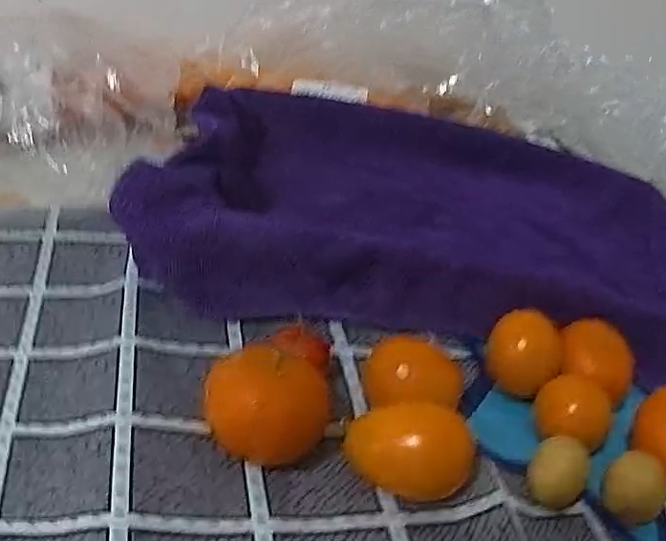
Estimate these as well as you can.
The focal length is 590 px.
Query: Measure the fruits at column 420, row 446 to the spot at pixel column 478, row 406, straight line. (Unit: centimeters) Number only.
Result: 6
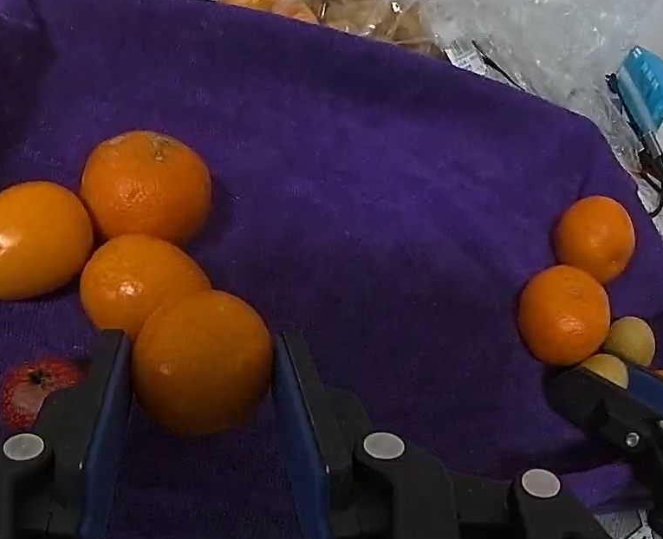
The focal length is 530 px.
Query: Measure the spot at pixel column 388, row 70 to the purple towel at column 384, row 164, straight line. (Unit: centimeters) Number only.
Result: 5
